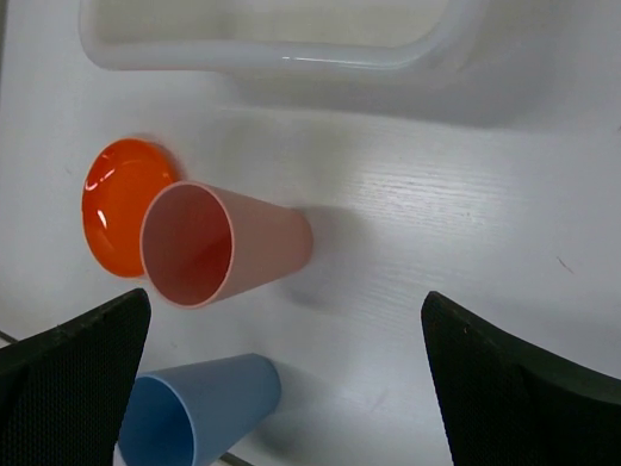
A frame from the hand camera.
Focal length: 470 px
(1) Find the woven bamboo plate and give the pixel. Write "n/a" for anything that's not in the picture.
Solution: n/a
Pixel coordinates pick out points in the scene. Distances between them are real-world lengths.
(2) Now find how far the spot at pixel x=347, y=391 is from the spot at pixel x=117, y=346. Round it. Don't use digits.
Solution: Thirty centimetres.
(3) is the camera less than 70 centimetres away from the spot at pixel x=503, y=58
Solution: Yes.
